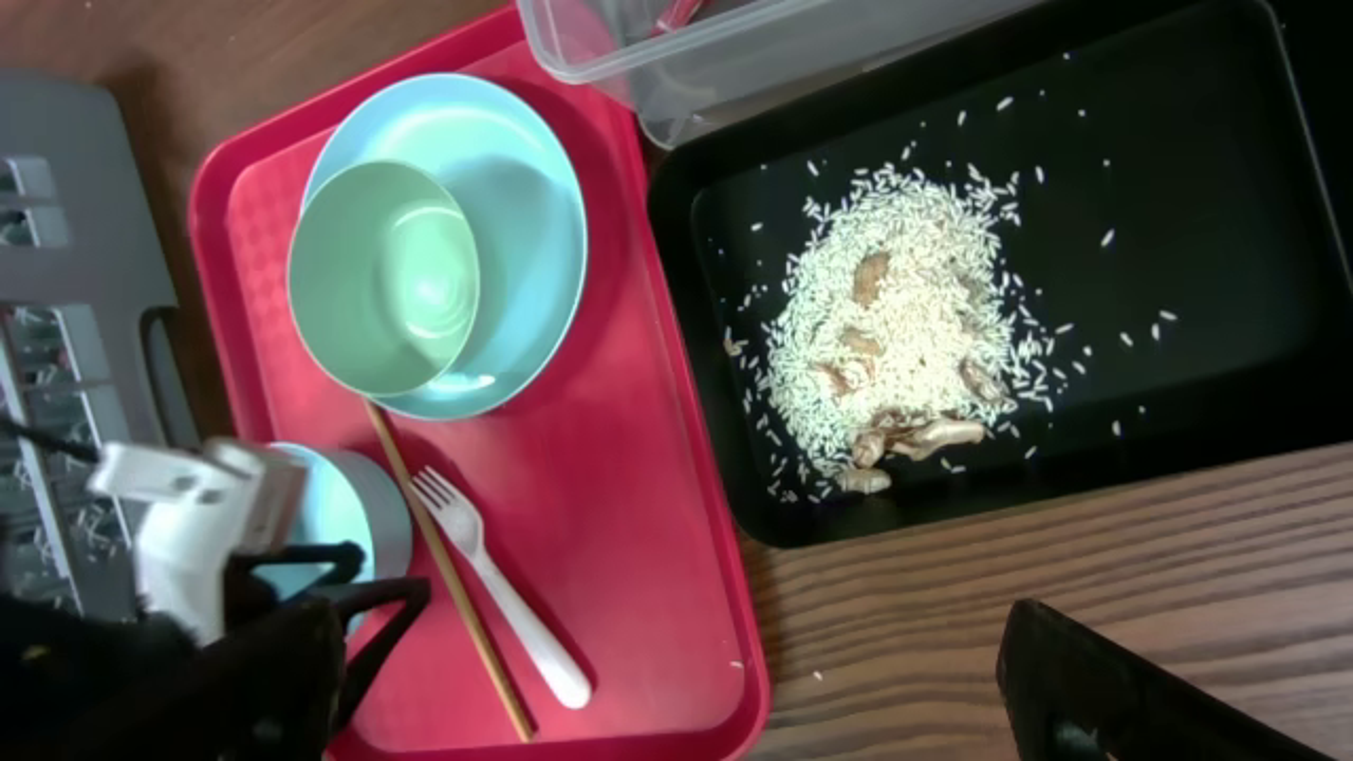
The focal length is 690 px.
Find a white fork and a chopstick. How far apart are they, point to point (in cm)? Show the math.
White fork: pixel (453, 510), depth ≈ 39.5 cm
Chopstick: pixel (510, 698), depth ≈ 39.1 cm
Offset across the image ≈ 11.2 cm
Depth offset = 39.5 − 39.1 = 0.4 cm
Total distance = √(offset across the image² + depth offset²) = √(11.2² + 0.4²) = 11.2 cm
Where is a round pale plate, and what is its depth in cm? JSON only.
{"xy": [445, 123], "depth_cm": 37.5}
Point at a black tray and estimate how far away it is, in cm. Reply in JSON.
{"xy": [1210, 199], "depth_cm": 27.7}
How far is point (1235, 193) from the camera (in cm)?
27.4
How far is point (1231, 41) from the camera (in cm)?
27.1
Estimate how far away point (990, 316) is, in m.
0.303
